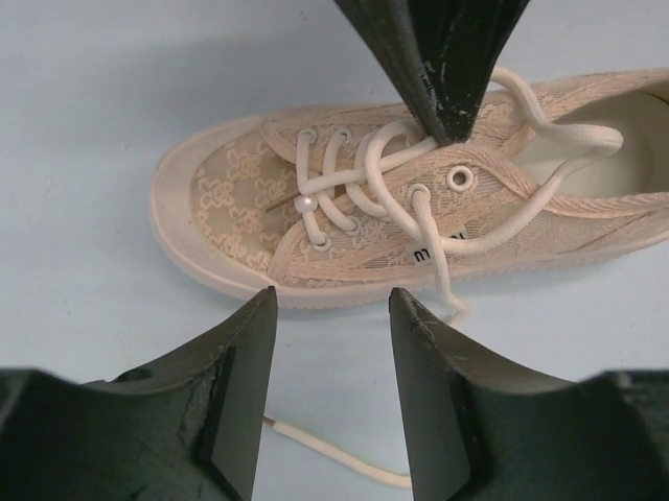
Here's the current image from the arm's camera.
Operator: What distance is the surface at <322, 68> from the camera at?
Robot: 227 mm.
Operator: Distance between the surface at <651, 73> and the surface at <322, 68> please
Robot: 153 mm.
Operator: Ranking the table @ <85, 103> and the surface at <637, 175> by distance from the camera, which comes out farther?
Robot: The table @ <85, 103>.
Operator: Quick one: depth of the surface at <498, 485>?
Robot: 61 mm.
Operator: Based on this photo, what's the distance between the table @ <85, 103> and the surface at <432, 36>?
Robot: 229 mm.
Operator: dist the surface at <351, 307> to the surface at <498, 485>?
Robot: 162 mm.
